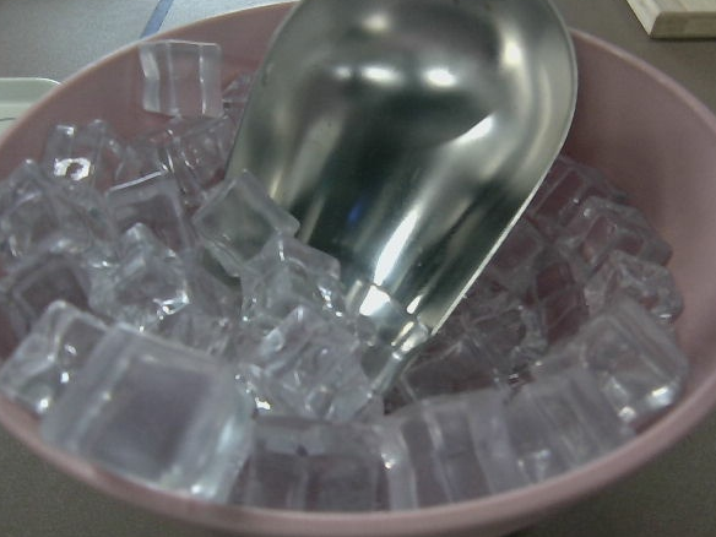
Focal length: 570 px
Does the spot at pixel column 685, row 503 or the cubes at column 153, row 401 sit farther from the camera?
Depth comparison of the spot at pixel column 685, row 503 and the cubes at column 153, row 401: the farther is the spot at pixel column 685, row 503.
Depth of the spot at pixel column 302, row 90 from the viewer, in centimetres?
The estimated depth of the spot at pixel column 302, row 90 from the camera is 17.9 cm.
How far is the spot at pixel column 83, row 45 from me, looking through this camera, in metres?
Looking through the camera, the spot at pixel column 83, row 45 is about 0.389 m away.
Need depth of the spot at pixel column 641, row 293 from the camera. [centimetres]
The estimated depth of the spot at pixel column 641, row 293 from the camera is 14.7 cm.
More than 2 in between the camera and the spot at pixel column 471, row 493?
Yes
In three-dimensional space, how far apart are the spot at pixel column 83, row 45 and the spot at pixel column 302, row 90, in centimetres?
Straight-line distance, the spot at pixel column 83, row 45 to the spot at pixel column 302, row 90: 28.6 cm.
